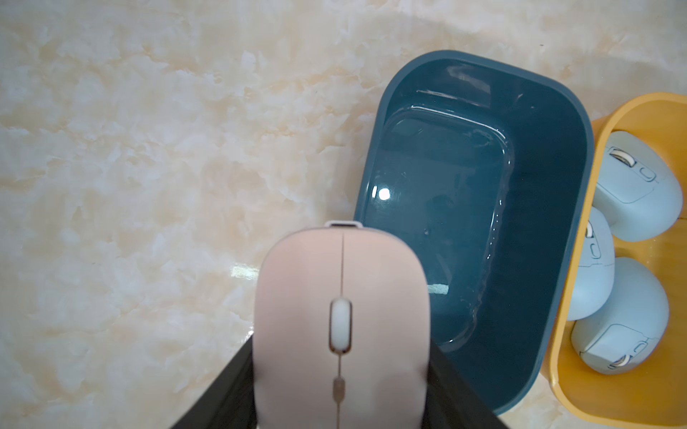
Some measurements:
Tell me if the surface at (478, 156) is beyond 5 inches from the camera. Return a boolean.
true

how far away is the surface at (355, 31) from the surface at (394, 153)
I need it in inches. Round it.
roughly 4 inches

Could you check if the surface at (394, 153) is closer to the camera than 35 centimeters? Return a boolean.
true

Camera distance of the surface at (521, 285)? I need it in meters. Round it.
Estimated at 0.21 meters.

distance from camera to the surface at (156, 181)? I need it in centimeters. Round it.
It's 22 centimeters away.

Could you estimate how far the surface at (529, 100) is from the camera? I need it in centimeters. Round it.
Looks like 19 centimeters.

